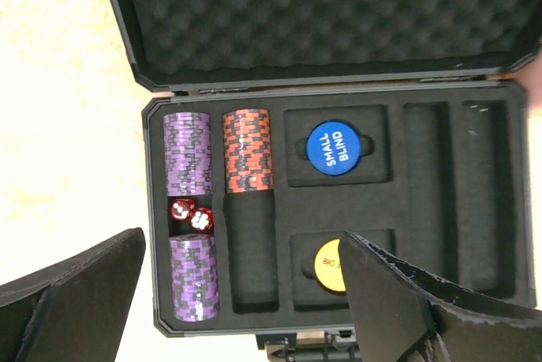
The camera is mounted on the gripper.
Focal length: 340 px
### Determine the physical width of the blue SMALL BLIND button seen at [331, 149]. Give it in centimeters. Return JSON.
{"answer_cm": 5.0}

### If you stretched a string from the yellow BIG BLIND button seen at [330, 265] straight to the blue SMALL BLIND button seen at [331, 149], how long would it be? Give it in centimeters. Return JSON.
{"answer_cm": 10.5}

